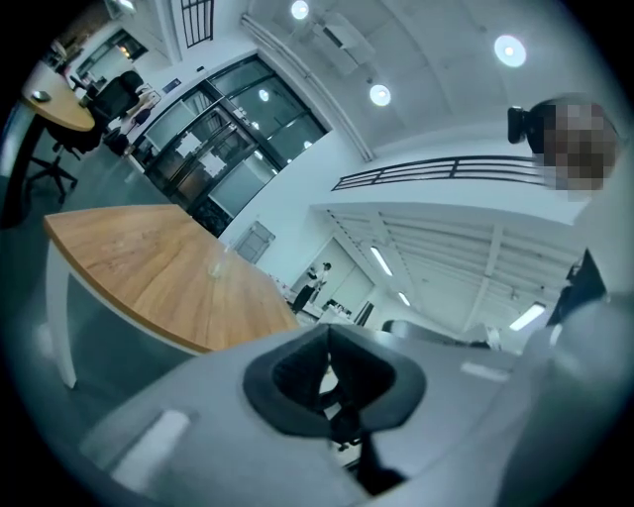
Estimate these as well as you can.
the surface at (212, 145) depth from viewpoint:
2.237 meters.
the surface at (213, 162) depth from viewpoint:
2.369 meters.
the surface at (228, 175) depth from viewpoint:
2.621 meters.
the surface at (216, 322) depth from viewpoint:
0.310 meters.
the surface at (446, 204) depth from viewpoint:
1.099 meters.
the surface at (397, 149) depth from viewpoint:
2.771 meters.
